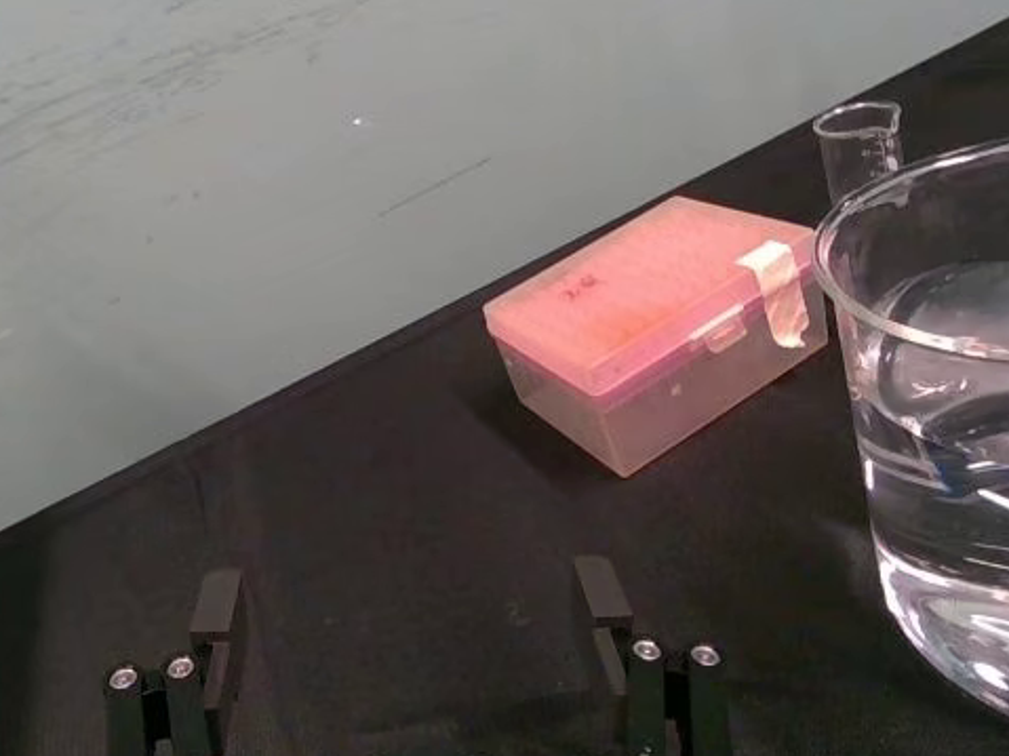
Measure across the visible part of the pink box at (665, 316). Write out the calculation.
Real size ≈ 8.4 cm
Opposite edges: (616, 230), (722, 414)
Size in the image = sqrt((722 - 616)^2 + (414 - 230)^2) = 212 px
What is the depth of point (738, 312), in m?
0.296
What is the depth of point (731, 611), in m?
0.244
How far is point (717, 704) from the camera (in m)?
0.136
